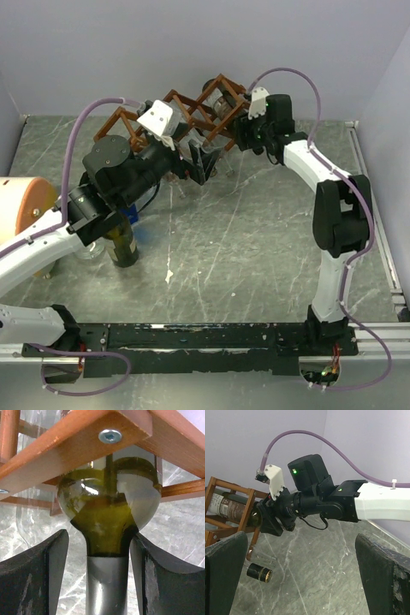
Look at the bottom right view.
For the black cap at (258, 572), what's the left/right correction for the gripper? 101 millimeters to the left
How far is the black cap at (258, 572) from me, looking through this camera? 392 millimeters
